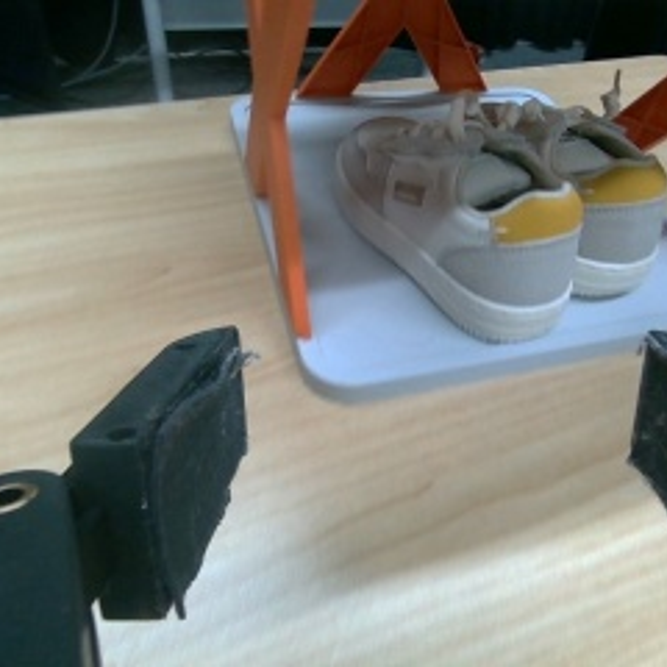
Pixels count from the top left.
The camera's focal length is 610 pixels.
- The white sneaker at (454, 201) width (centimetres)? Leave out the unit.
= 8.0
